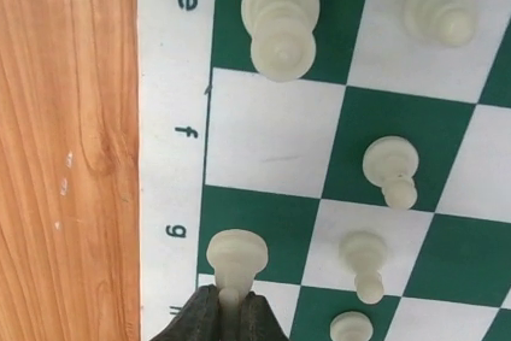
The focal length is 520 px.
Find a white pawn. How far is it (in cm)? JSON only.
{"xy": [389, 157], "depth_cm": 15.0}
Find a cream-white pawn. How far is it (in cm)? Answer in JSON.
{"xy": [360, 247], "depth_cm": 17.1}
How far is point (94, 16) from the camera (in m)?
0.134
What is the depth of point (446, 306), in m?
0.190
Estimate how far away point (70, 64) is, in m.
0.142
